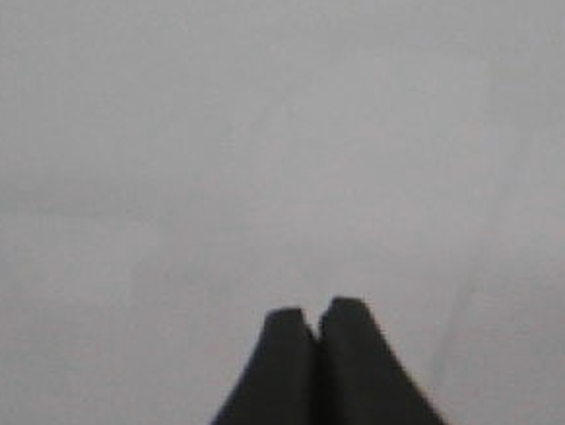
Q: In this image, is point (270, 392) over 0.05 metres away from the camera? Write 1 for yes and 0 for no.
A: 1
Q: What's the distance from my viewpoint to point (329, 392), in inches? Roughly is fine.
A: approximately 4 inches
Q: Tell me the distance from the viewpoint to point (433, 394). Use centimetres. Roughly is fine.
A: approximately 24 centimetres
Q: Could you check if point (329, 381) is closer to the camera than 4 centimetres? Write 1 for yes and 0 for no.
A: 0
